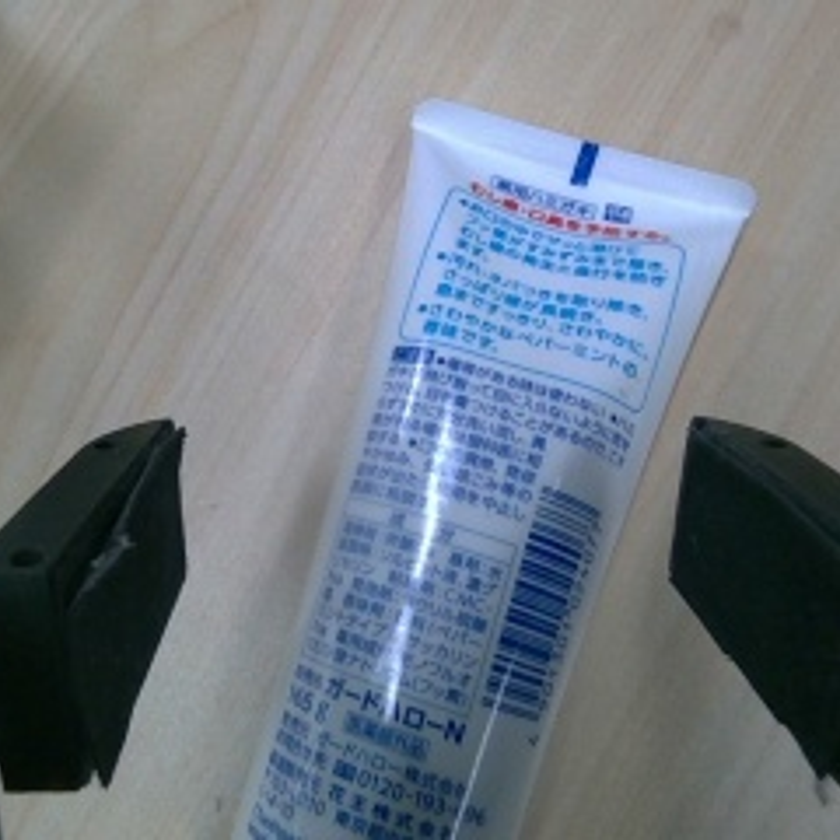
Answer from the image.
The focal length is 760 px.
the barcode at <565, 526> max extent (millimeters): 31
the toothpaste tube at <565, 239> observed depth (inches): 5.1
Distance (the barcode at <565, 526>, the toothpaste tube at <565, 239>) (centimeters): 5.2
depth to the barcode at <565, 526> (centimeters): 10.9
